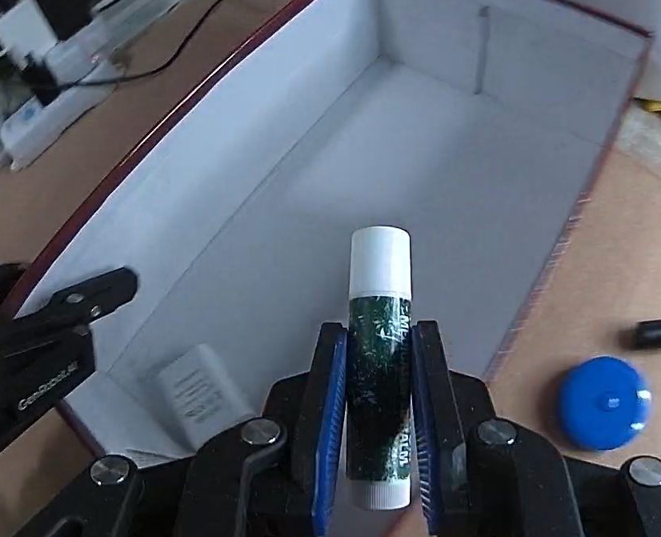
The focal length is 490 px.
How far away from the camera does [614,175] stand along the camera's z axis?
280mm

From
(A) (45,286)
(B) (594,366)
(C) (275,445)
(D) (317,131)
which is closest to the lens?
(C) (275,445)

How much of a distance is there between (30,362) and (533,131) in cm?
31.6

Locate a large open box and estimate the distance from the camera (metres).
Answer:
(288,166), 0.324 metres

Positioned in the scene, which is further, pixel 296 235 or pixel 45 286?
pixel 296 235

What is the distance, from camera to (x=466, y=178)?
297mm

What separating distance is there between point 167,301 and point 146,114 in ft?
0.58

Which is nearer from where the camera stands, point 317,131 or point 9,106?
point 317,131

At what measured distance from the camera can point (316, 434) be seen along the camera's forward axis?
8.4 centimetres

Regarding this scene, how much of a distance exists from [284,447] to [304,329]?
19.3cm

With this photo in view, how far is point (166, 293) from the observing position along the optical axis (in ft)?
0.95

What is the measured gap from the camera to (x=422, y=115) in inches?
12.77

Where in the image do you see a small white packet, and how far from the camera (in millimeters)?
(204, 394), 245 millimeters

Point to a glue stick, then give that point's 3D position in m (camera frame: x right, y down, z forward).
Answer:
[380,366], at (0.011, 0.023, 0.114)

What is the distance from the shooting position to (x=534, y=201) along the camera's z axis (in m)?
0.28

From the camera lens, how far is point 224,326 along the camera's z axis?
28.4 centimetres

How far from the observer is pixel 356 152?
12.58 inches

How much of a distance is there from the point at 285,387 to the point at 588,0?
32.5 centimetres

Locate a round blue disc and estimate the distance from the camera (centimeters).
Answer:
(604, 402), 21.5 centimeters

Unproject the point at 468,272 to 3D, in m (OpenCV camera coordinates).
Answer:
(0.077, 0.003, 0.271)

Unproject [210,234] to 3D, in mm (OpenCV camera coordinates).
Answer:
(-74, -19, 298)
